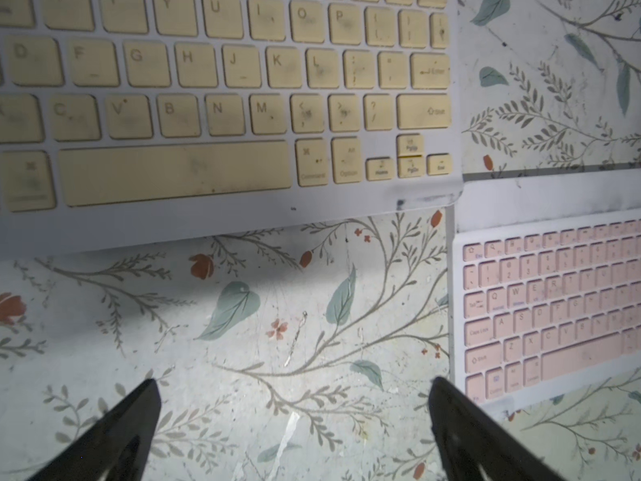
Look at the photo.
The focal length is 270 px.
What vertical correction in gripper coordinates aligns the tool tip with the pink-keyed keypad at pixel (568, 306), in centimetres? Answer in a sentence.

You'd move 4.2 centimeters down.

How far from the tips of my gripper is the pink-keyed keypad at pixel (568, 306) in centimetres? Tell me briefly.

Estimated at 22.5 centimeters.

